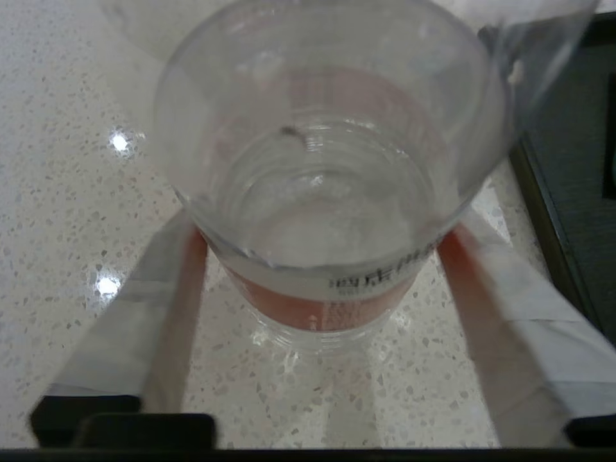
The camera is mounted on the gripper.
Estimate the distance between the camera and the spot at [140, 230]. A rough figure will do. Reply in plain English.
The estimated depth of the spot at [140, 230] from the camera is 21 cm.
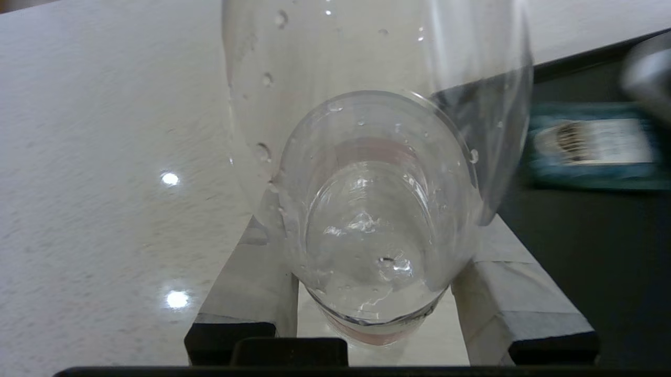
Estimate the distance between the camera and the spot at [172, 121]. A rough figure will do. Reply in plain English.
The estimated depth of the spot at [172, 121] from the camera is 33 cm.
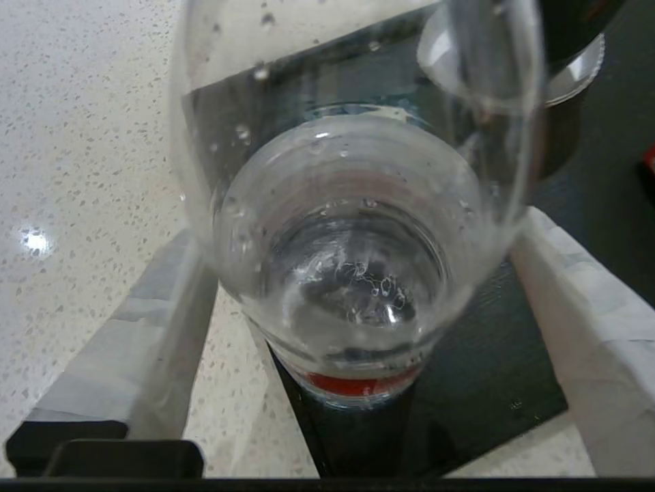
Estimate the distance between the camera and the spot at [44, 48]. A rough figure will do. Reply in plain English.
The estimated depth of the spot at [44, 48] from the camera is 35 cm.
